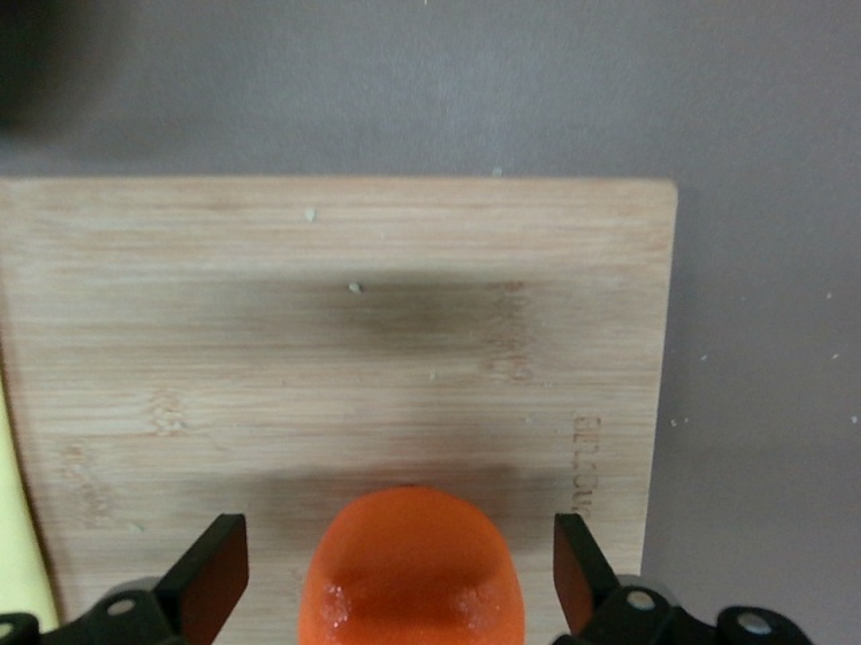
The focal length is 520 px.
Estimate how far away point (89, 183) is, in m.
0.169
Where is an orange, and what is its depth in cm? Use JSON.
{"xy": [412, 571], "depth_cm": 15.0}
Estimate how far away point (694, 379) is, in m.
0.204
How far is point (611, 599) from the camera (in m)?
0.105
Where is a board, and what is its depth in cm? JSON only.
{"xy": [337, 336], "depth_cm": 18.1}
